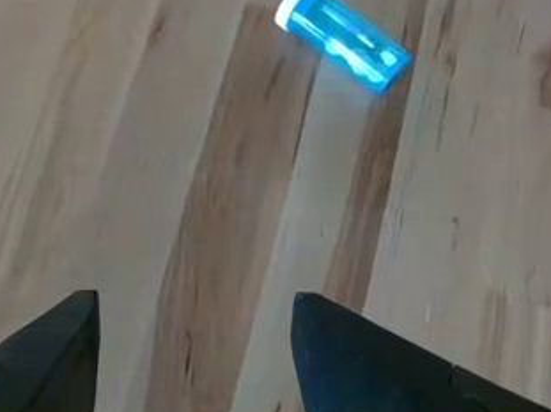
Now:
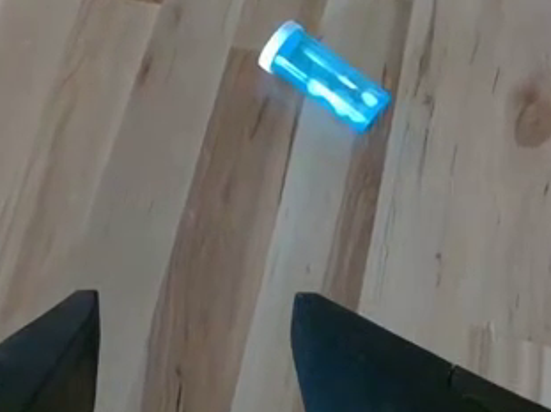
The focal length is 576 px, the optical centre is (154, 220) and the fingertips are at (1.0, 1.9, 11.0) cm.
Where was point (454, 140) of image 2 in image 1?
[475, 102]
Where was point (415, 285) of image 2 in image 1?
[431, 248]
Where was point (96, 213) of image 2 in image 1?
[106, 174]
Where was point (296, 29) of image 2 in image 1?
out of view
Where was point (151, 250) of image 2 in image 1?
[162, 212]
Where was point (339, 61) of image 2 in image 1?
[358, 18]
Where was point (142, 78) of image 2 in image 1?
[154, 37]
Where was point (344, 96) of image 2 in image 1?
[363, 55]
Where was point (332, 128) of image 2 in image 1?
[349, 88]
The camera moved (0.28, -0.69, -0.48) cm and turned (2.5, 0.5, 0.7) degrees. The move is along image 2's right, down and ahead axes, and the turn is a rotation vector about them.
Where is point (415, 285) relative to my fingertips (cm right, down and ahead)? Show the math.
In image 1: (431, 248)
Lens distortion: small
Without the rotation = (431, 248) rotated by (-2.5, -0.5, -0.7) degrees = (426, 270)
Shift in y = 270 - 285 = -15 px
Pixels from centre = 270 - 220 = 50 px
Depth = (focal length * move down - pixels from centre * move ahead) / shift = (576 * (-0.69) - 50 * (-0.48)) / (-15) = (-397.44 - (-24)) / (-15) = -373.44 / (-15) = 24.9 cm
Right of the camera = (x - centre x) * depth / focal length = (415 - 154) * 24.9 / 576 = 11.3 cm
Down from the camera = (y - centre y) * depth / focal length = (285 - 220) * 24.9 / 576 = 2.8 cm
Offset = (right, down, depth) - fingertips = (11.3, 2.8, 24.9) - (1.0, 1.9, 11.0) = (10.3, 0.9, 13.9) cm
If I closed now, would that point be between the fingertips? no
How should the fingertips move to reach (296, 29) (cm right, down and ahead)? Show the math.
In image 1: out of view, so can't triangulate
Depth by eye ~ 27.9 cm
Right of the camera = (x - centre x) * depth / focal length = (296 - 154) * 27.9 / 576 = 6.9 cm
Down from the camera = (y - centre y) * depth / focal length = (29 - 220) * 27.9 / 576 = -9.3 cm
Offset = (right, down, depth) - fingertips = (6.9, -9.3, 27.9) - (1.0, 1.9, 11.0) = (5.9, -11.2, 16.9) cm
If I closed now, would that point be between the fingertips? no
